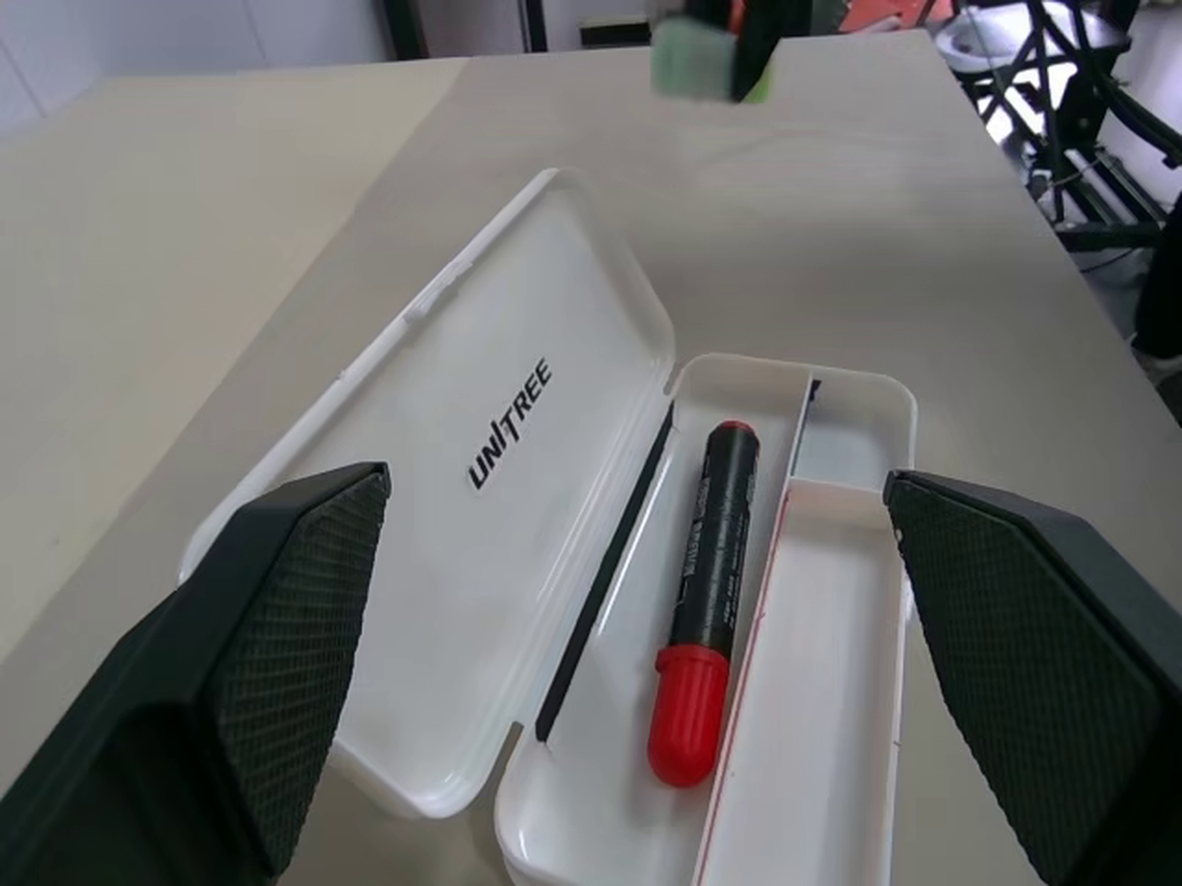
[request] How wide does the red marker measure (centimeters)?
[reply] 1.7 cm
